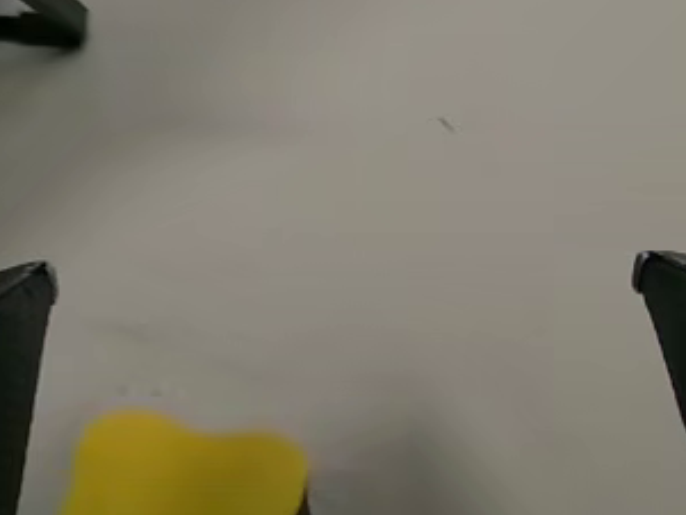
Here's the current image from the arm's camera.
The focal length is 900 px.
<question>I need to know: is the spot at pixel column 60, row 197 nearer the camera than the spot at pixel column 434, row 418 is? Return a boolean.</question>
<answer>False</answer>
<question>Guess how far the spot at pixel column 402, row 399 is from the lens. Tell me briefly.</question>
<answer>Around 16.6 centimeters.</answer>
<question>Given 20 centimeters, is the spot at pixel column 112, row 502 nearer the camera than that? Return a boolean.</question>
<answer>True</answer>
